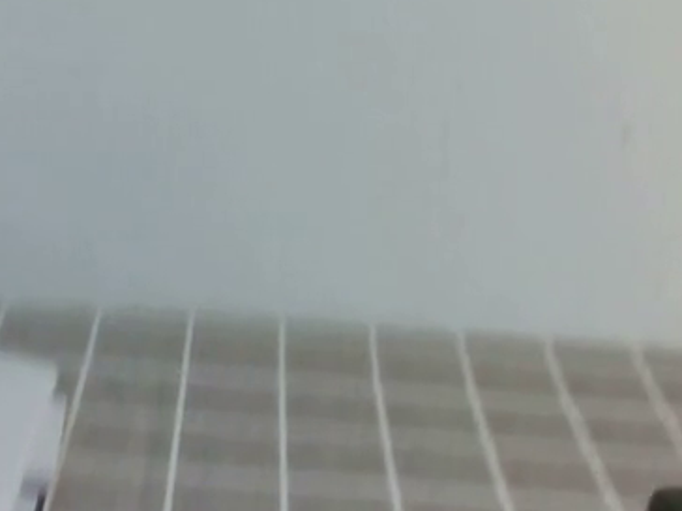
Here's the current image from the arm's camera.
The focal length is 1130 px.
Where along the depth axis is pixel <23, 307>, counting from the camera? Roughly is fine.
Somewhere near 0.59 m.
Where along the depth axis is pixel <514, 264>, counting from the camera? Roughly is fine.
Somewhere near 0.62 m.
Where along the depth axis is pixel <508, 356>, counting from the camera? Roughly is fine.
Somewhere near 0.61 m.
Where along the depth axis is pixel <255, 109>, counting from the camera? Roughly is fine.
Somewhere near 0.57 m.
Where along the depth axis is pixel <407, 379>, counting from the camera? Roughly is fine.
Somewhere near 0.58 m.
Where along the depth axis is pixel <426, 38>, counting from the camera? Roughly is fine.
Somewhere near 0.56 m.
